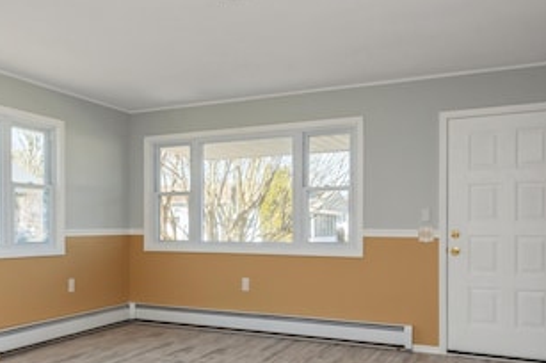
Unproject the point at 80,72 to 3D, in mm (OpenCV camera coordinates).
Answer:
(-1678, -942, 4707)

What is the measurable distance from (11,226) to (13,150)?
2.27 feet

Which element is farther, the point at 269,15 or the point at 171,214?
the point at 171,214

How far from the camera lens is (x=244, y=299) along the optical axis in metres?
5.63

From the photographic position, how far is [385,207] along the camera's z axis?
5171 mm

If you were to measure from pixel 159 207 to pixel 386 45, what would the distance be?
3.18 metres

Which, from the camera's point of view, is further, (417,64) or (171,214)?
(171,214)

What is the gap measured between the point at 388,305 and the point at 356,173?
126 cm

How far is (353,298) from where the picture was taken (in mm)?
5200

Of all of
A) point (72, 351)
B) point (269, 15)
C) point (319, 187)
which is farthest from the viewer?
point (319, 187)

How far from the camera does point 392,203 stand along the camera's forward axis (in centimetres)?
515

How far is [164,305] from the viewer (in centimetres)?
598

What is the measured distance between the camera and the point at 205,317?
5.77 metres

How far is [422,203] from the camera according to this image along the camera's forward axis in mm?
5040

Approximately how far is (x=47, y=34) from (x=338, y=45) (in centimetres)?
208

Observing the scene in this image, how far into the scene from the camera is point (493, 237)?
478 centimetres

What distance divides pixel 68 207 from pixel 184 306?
1.66 metres

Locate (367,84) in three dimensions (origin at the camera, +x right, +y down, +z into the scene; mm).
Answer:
(851, -883, 5320)

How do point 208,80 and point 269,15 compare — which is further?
point 208,80

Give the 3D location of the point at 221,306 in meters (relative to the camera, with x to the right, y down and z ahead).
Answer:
(-0.56, 1.34, 5.71)

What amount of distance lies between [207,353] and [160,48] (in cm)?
254

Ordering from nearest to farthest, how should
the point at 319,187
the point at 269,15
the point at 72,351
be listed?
the point at 269,15, the point at 72,351, the point at 319,187

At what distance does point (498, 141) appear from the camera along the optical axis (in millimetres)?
4863
